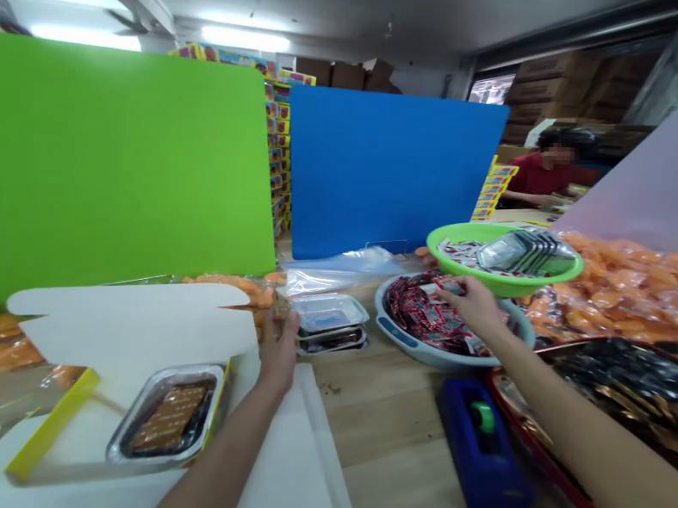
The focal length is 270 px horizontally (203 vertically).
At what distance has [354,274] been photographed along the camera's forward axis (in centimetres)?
79.1

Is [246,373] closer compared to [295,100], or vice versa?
[246,373]

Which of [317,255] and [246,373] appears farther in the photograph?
[317,255]

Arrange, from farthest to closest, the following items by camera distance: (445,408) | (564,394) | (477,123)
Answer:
(477,123) > (445,408) > (564,394)

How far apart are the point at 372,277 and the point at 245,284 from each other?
353 mm

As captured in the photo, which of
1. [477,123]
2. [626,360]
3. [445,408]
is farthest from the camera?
[477,123]

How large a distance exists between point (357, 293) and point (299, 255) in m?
0.243

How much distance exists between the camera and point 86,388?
16.04 inches

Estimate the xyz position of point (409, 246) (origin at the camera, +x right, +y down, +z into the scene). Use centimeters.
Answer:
(24.6, -3.5, 94.3)

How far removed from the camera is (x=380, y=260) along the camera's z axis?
866 mm

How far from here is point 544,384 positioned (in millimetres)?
307

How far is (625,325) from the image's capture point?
657mm

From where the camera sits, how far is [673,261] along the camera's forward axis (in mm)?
716

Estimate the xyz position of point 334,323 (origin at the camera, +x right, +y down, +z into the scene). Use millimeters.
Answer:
(-8, 164, 511)

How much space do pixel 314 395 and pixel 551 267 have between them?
54.9cm

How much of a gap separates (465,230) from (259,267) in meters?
0.583

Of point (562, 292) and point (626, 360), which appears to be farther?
point (562, 292)

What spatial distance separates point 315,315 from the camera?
1.722ft

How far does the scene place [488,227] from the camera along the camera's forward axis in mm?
779

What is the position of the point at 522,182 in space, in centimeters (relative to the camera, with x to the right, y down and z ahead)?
(126.7, -65.7, 180.4)

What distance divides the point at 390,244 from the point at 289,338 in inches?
23.43

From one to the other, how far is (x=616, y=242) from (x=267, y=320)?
0.947m

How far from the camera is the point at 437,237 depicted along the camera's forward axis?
71.0 cm
